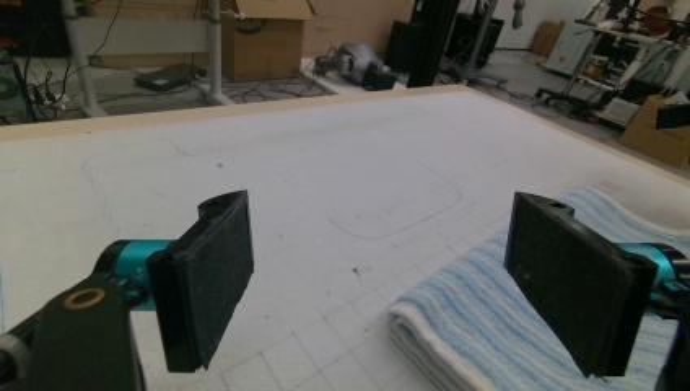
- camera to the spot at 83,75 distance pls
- 1.456 m
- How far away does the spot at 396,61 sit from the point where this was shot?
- 2.877 m
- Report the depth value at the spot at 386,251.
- 0.247 m
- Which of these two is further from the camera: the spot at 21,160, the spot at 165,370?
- the spot at 21,160
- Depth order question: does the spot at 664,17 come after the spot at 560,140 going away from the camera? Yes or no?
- yes
